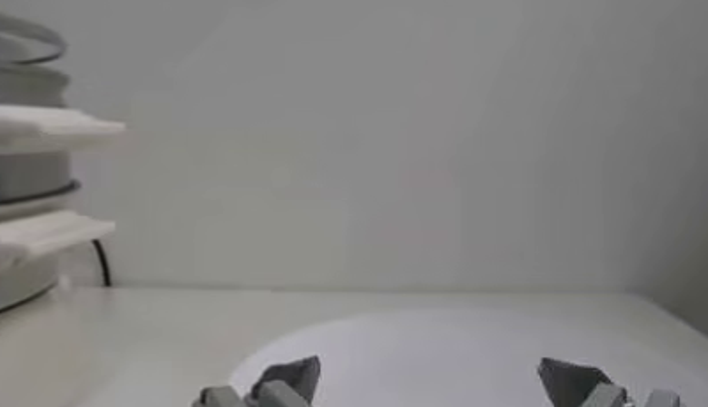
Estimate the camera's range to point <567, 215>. The estimated depth of point <567, 215> from the camera is 69 cm.
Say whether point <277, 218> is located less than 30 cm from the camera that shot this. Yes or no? no
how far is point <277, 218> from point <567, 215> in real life A string stretched from point <567, 215> to point <277, 218> would measure 34 cm.
